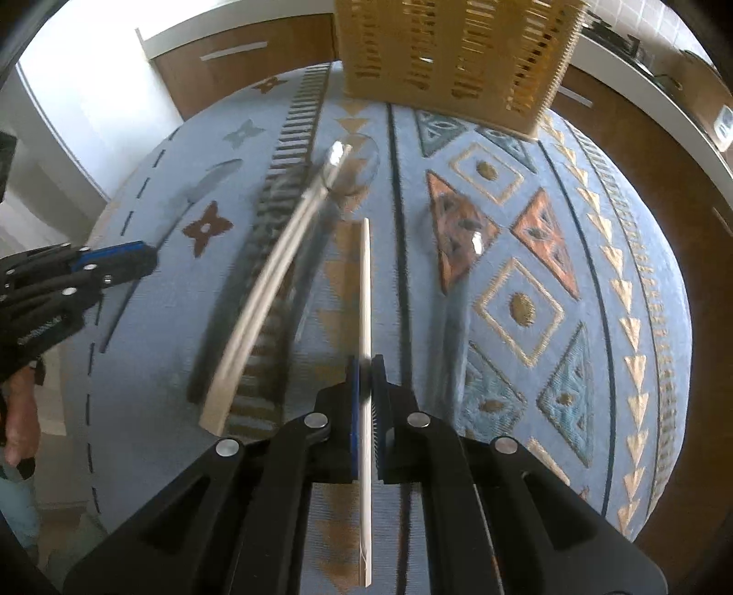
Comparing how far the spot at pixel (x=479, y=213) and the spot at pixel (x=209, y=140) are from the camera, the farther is the spot at pixel (x=209, y=140).
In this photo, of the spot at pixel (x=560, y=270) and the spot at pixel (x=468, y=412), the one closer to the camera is the spot at pixel (x=468, y=412).
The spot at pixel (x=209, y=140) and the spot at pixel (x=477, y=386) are 28.8 cm apart.
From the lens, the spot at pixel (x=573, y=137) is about 19.1 cm away.
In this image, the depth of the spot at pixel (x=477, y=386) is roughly 12.4 cm.
